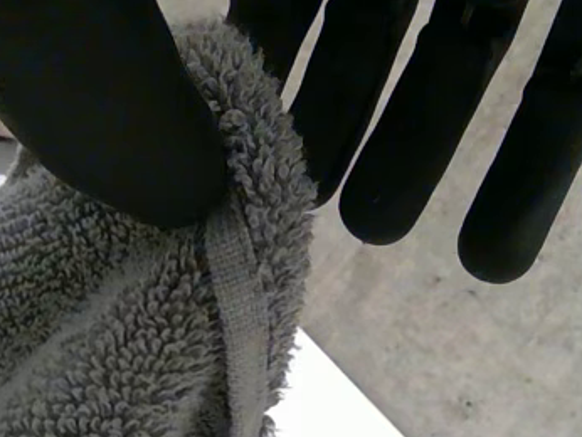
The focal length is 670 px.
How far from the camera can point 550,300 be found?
660 millimetres

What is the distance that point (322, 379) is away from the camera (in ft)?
2.29

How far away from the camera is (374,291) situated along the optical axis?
0.74 meters

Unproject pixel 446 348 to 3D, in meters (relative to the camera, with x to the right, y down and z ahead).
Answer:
(0.167, 0.140, 0.704)

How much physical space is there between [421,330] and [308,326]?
136 millimetres

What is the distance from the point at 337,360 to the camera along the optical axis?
759 mm

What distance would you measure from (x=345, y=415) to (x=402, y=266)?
0.18 metres

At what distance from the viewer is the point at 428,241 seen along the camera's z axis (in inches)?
28.40

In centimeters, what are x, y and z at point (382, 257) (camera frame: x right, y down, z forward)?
(10.3, 4.5, 74.4)

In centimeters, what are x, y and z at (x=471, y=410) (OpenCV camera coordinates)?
(19.1, 20.4, 68.7)

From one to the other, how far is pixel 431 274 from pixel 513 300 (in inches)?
3.54

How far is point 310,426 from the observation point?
59.3 cm

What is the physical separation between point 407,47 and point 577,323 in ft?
1.13

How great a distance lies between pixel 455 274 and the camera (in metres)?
0.70

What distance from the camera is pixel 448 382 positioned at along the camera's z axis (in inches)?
27.56

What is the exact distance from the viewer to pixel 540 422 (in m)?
0.66
